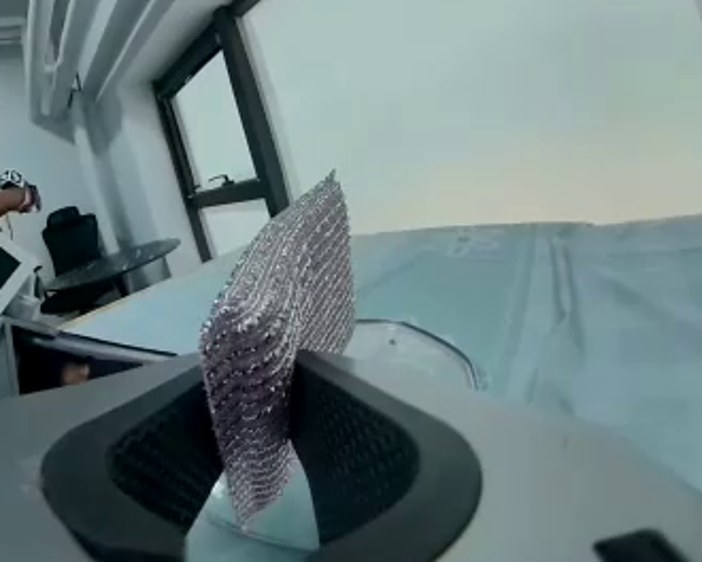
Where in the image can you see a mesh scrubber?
(281,290)

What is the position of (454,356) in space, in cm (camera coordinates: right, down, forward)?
(11.4, 8.4, 37.1)

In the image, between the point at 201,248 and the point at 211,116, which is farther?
the point at 201,248

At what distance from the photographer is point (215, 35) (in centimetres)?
120.3

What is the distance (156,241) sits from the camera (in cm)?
185.2

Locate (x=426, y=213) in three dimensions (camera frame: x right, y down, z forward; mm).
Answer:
(272, -228, 1150)

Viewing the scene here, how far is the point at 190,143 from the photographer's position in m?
1.821

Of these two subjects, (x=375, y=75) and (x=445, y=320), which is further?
(x=375, y=75)

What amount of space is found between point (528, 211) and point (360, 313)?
733 mm

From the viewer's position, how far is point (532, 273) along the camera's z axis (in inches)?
19.07

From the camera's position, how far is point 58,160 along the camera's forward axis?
1919mm

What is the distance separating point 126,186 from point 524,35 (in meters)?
2.525

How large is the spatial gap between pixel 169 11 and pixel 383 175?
3.939 feet

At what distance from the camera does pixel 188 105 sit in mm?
1641

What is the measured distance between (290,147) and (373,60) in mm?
572

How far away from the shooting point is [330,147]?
4.077 ft

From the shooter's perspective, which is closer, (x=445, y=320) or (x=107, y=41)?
(x=445, y=320)

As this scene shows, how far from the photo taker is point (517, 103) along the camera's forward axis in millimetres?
810
